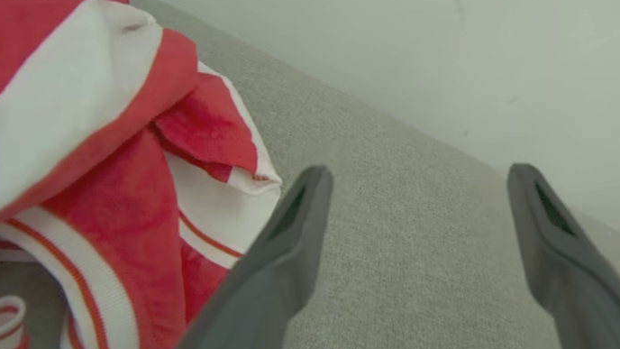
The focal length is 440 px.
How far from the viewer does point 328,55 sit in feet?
2.070

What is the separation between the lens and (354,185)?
0.297 meters

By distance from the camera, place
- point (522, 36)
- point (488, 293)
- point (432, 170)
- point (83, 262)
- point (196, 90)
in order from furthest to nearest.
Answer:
point (522, 36) → point (432, 170) → point (488, 293) → point (196, 90) → point (83, 262)

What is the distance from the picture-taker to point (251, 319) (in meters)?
0.073

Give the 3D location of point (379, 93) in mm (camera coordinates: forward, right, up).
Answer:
(657, 104, 120)

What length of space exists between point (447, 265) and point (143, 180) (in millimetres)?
181

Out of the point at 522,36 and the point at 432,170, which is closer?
the point at 432,170

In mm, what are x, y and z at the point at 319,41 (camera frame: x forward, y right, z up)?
(620, 12, 187)

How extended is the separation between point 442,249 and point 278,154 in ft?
0.395

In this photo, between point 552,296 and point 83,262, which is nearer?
point 552,296

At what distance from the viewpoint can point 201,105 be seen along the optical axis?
0.660ft

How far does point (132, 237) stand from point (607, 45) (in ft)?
2.122

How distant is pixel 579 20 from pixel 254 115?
1.626ft

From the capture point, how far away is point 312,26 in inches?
23.92

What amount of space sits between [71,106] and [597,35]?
643 mm

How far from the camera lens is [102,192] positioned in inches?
6.61

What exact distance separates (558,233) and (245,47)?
0.350m

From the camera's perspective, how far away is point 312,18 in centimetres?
60.0

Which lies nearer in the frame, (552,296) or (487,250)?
(552,296)

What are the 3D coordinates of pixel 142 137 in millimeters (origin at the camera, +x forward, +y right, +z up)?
(178, -60, 14)

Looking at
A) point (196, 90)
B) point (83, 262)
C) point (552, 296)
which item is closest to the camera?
point (552, 296)

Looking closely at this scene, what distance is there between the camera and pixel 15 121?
0.132 meters

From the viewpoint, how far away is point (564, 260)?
0.228 feet
